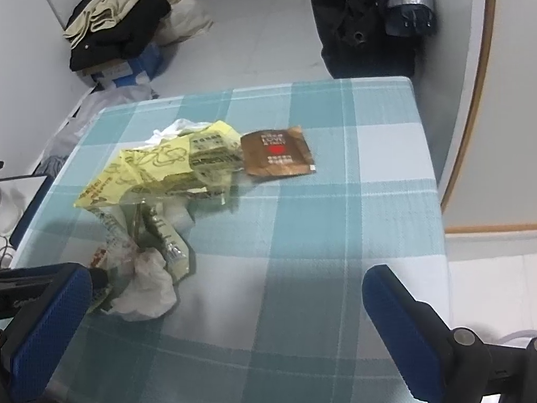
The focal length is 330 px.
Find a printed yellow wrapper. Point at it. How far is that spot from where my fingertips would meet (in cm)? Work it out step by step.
Where the fingertips would meet: pixel (231, 261), depth ≈ 12.9 cm
Printed yellow wrapper: pixel (199, 161), depth ≈ 27.7 cm
Ahead = object depth - fingertip depth = 27.7 - 12.9 = 14.8 cm
Right of the fingertips ≈ -2.6 cm
Down from the fingertips ≈ -4.5 cm
Straight-line distance = √(ahead² + right² + down²) = √(14.8² + (-2.6)² + (-4.5)²) = 15.7 cm
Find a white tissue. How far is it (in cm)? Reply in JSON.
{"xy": [149, 295], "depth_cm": 23.5}
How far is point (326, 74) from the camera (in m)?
1.096
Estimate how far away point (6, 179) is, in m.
0.956
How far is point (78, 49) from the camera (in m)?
1.202
